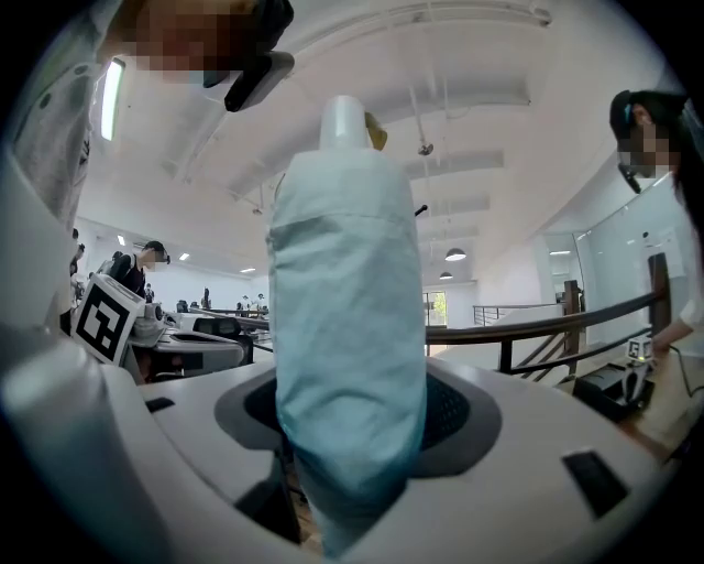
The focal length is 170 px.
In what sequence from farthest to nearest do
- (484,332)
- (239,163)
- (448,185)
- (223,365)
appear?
(448,185) → (239,163) → (484,332) → (223,365)

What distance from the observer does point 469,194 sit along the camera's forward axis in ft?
10.778

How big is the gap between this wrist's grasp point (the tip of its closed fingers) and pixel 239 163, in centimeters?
383.2

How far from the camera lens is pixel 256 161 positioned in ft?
8.068

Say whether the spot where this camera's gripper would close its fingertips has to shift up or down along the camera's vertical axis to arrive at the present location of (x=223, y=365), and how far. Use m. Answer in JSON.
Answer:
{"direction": "down", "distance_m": 0.046}

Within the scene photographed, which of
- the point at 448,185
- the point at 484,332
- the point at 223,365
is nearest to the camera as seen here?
the point at 223,365

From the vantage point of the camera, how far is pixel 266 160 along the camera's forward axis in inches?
98.04

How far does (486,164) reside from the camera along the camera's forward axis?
2421 millimetres

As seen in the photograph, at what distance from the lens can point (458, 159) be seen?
8.139 ft

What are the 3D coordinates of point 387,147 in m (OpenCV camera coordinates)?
(0.586, -2.263, 2.428)

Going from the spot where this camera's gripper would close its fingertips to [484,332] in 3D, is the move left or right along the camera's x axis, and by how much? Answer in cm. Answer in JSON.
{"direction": "right", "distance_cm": 65.0}

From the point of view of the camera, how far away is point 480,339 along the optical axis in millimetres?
674

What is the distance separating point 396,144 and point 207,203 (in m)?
4.421

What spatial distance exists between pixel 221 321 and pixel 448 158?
13.455 feet

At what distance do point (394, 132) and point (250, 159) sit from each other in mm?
2560

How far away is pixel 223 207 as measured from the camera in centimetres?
337.5

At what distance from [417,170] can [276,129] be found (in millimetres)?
2663

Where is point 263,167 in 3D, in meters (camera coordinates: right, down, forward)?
(-1.743, -2.106, 2.632)

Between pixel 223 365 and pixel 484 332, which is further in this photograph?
pixel 484 332

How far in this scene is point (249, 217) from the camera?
3833mm

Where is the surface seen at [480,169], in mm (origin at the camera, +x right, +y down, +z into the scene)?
(2585, -2220, 2560)

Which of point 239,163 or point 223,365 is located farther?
point 239,163

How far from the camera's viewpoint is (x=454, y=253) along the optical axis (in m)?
3.699

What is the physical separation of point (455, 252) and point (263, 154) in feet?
15.133

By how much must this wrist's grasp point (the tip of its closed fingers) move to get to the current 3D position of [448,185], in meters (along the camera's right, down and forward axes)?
(2.115, -2.107, 3.050)

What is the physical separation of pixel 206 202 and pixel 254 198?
130.4cm

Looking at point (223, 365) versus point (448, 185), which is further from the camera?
point (448, 185)
